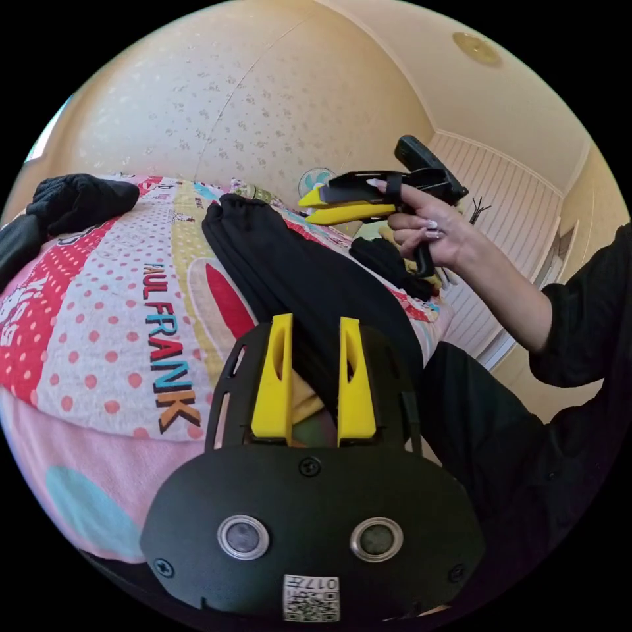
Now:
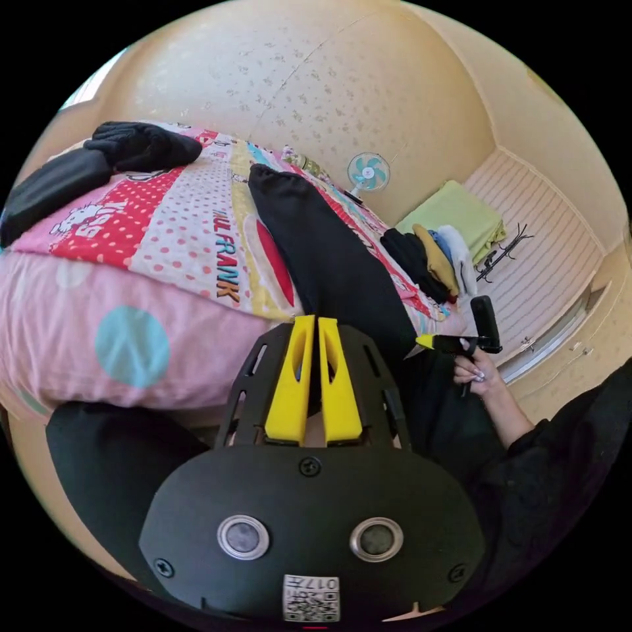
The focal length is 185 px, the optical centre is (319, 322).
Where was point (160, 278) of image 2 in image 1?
[74, 417]
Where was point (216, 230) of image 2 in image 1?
[147, 297]
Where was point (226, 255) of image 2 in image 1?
[164, 337]
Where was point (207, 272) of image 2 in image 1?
[134, 383]
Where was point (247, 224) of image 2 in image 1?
[193, 274]
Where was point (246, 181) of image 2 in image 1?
[194, 219]
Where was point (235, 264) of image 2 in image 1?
[179, 350]
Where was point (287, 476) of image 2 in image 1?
on the gripper
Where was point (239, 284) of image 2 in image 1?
[194, 388]
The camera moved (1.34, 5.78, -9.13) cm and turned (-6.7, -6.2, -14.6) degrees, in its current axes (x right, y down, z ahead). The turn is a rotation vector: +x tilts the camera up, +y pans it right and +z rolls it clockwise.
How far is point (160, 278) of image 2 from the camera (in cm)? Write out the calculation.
Same point in image 1: (74, 417)
Lens distortion: too large to triangulate
Depth ≈ 14.5 cm
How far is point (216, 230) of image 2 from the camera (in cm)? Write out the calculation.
Same point in image 1: (147, 297)
Lens distortion: too large to triangulate
Depth ≈ 24.1 cm
